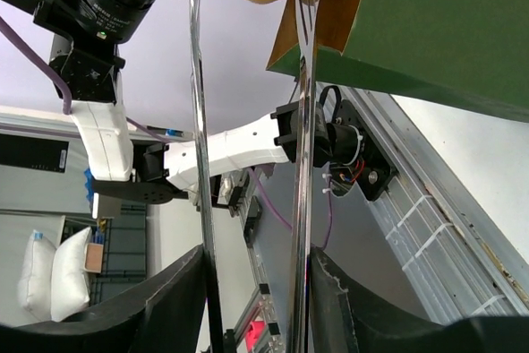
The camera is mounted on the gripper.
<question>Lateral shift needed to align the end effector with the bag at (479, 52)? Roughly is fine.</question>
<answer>11 cm right.</answer>
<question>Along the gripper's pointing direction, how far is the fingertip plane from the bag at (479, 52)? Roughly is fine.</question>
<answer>9 cm.</answer>
